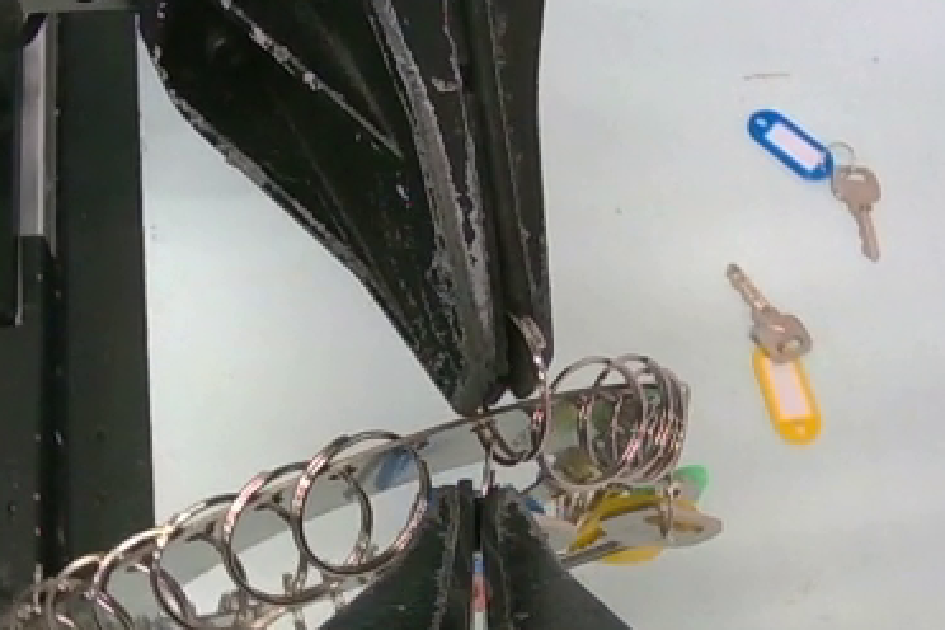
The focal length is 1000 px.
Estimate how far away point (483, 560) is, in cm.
11.4
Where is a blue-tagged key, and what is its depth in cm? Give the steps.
Location: (770, 128)
Opposite edges: (750, 115), (830, 174)
Apparent size = sqrt((830 - 750)^2 + (174 - 115)^2) = 99 px
Real size ≈ 4.9 cm
Depth = focal length * real size / apparent size = 1000 * 4.9 / 99 = 49.5 cm
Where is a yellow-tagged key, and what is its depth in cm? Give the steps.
Location: (788, 395)
Opposite edges: (778, 364), (804, 443)
Apparent size = sqrt((804 - 778)^2 + (443 - 364)^2) = 83 px
Real size ≈ 3.7 cm
Depth = focal length * real size / apparent size = 1000 * 3.7 / 83 = 44.6 cm
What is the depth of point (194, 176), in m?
0.447
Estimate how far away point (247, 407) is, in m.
0.407
